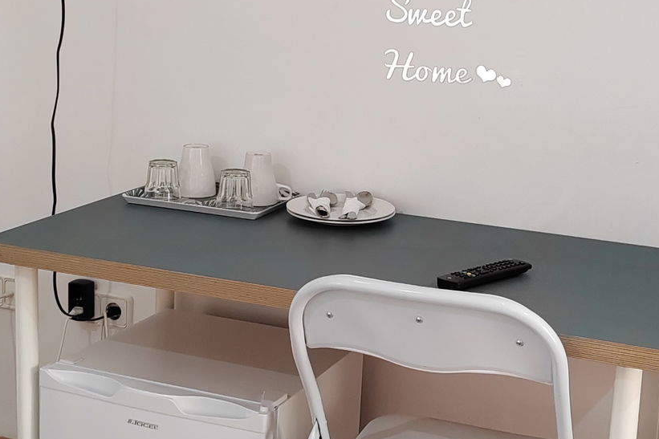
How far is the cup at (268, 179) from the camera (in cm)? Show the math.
Edges: (267, 152), (267, 206)
True size ≈ 10.8 cm
Apparent size = 206 − 152 = 54 px
Focal length ≈ 1330 px
Distance = focal length × true size / apparent size = 1330 × 10.8 / 54 = 266.0 cm
